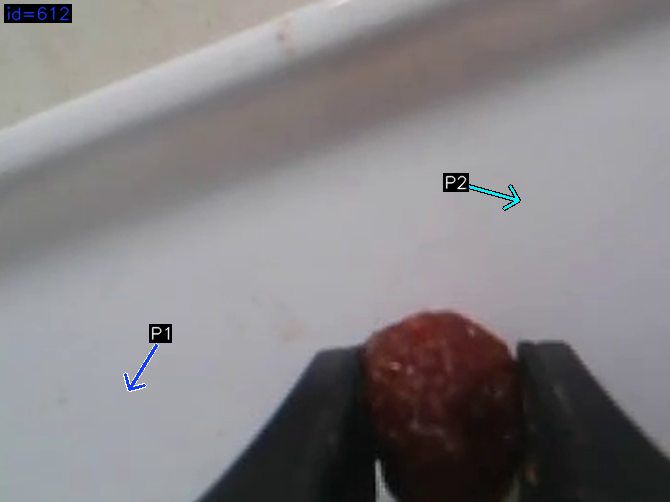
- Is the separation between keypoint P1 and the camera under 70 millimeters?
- no
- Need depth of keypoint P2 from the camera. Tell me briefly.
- 130 millimeters or so.
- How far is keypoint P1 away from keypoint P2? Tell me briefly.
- approx 66 millimeters
